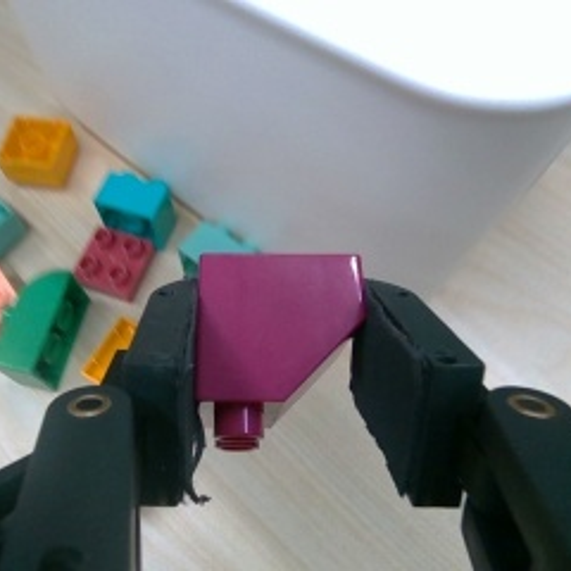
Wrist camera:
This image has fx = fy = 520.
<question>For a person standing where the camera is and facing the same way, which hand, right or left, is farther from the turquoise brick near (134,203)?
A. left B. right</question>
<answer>B</answer>
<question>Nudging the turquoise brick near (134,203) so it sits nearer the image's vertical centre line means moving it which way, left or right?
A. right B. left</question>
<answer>A</answer>
